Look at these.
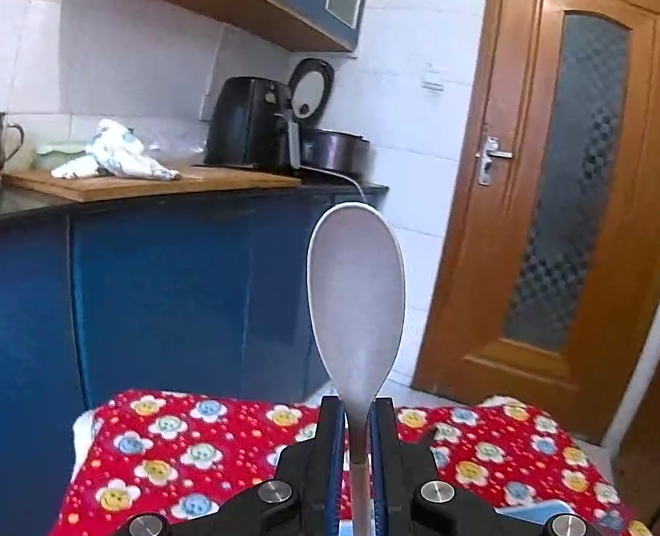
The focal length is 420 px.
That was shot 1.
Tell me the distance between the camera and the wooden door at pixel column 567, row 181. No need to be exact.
1.3 m
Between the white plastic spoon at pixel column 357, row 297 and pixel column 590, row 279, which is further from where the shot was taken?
Pixel column 590, row 279
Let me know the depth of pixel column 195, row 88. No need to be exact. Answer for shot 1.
1.3 m
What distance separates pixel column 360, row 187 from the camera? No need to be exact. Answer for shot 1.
1.4 m
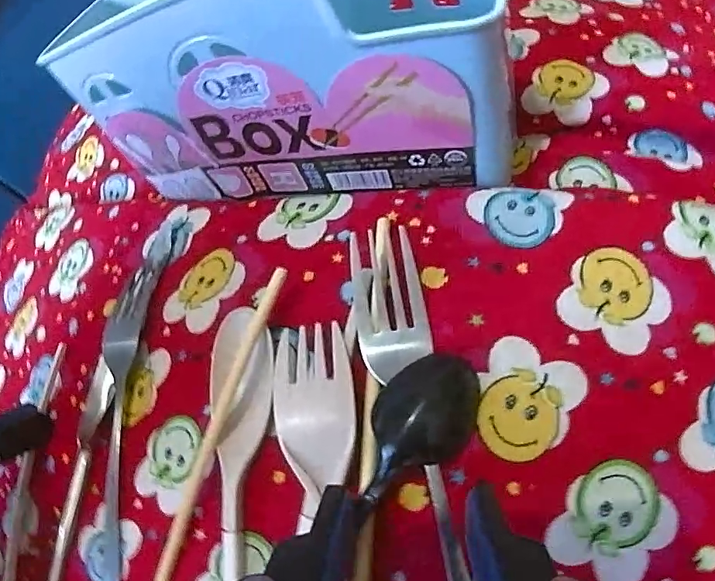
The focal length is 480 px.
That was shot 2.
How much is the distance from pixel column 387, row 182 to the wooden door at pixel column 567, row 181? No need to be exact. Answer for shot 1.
0.7 m
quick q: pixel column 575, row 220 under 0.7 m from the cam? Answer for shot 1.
Nope
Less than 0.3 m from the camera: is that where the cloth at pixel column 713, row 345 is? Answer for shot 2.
Yep
